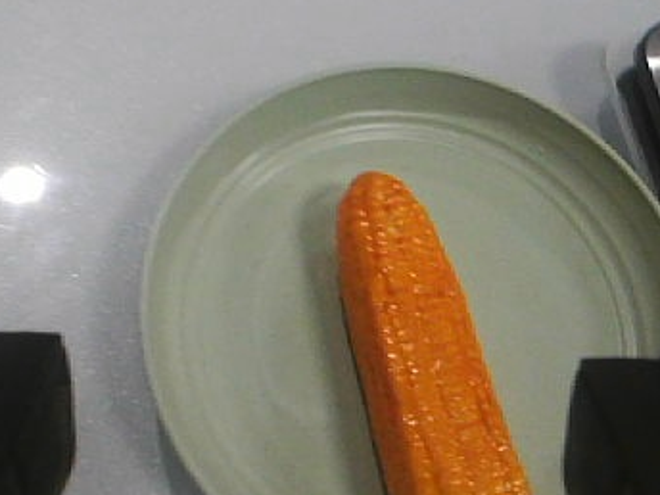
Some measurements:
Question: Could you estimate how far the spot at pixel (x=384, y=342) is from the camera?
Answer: Roughly 30 cm.

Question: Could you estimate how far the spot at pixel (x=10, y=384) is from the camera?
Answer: Roughly 10 cm.

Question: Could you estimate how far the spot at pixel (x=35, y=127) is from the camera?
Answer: Roughly 36 cm.

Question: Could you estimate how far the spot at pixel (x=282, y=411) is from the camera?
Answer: Roughly 32 cm.

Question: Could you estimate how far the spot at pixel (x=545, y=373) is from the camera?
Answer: Roughly 35 cm.

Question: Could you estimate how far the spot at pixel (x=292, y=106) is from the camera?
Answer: Roughly 36 cm.

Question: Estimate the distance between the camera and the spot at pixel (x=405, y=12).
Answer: Roughly 41 cm.

